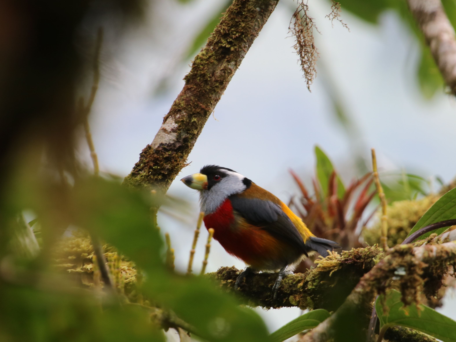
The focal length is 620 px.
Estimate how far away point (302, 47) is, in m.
0.56
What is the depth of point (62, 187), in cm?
30.3
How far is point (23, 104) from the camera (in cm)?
29.6
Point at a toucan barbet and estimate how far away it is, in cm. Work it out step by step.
Position in the image: (253, 222)
Edge pixels: (190, 174), (301, 259)
Size in pixels = √((301 − 190)² + (259 − 174)²) = 140 px
Physical size ≈ 15.5 cm
Distance = focal length × physical size ÷ size in pixels = 620 × 15.5 ÷ 140 = 68.6 cm
